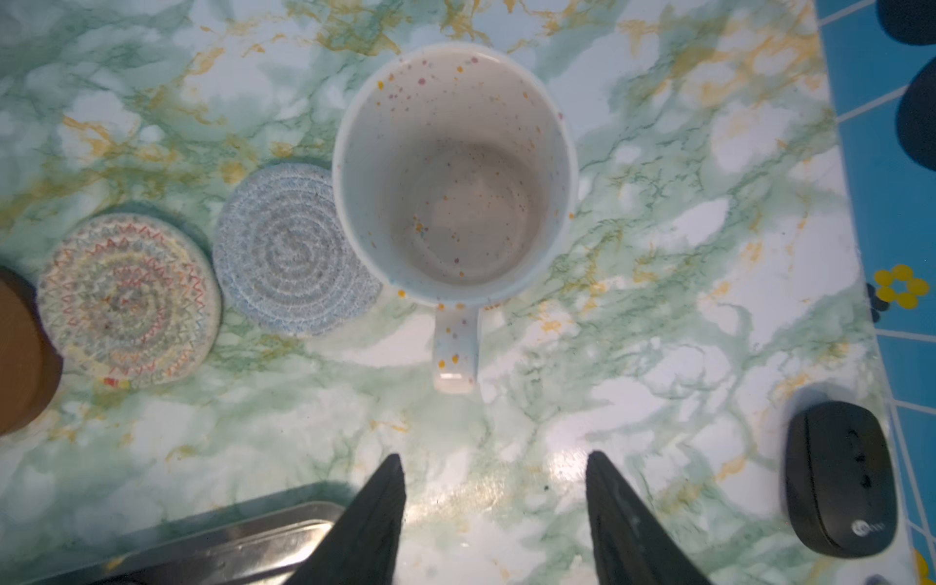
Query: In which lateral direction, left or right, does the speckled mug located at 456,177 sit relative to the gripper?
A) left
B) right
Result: A)
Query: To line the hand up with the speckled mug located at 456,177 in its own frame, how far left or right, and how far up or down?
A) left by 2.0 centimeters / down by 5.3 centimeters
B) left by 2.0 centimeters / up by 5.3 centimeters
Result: B)
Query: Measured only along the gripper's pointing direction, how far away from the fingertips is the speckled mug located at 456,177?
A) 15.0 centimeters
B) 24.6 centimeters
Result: A)
